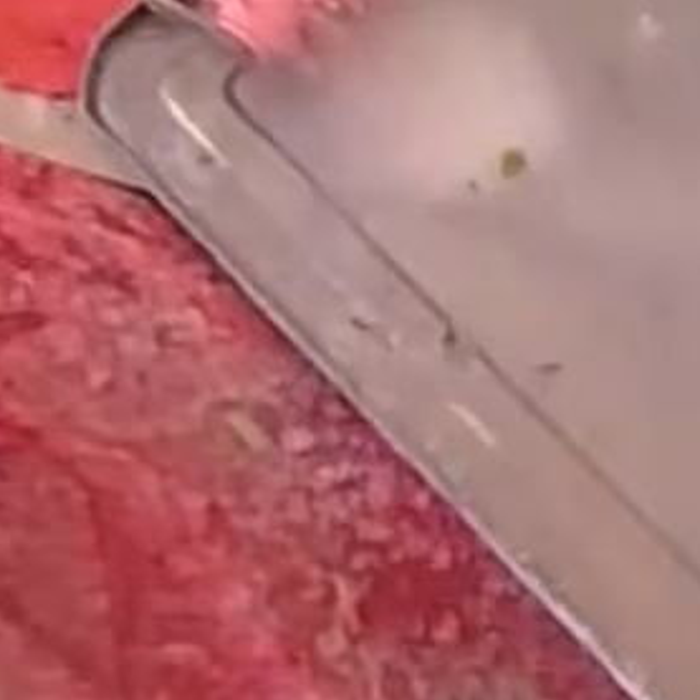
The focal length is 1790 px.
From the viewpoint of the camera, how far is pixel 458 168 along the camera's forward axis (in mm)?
585

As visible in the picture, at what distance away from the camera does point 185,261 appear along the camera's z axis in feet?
1.879

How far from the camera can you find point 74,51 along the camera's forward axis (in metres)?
0.601

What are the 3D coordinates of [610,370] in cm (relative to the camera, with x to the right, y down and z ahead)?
(8.2, 0.6, 56.6)

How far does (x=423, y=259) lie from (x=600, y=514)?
100mm

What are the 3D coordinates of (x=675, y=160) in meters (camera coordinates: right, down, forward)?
(0.109, -0.063, 0.592)

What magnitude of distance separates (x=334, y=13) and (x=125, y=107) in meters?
0.078

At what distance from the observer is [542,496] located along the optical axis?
0.542 meters

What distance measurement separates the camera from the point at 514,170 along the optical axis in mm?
585

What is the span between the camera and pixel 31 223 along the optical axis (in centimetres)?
56.8

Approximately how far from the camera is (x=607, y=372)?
22.25 inches

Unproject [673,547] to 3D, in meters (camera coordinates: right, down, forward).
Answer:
(0.099, 0.060, 0.547)

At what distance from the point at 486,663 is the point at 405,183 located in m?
0.175

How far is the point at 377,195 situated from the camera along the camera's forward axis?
0.585 m

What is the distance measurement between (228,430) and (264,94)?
0.375 feet

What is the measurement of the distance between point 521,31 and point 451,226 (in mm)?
76

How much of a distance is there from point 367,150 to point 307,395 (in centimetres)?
8.3

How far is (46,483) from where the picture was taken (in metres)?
0.539
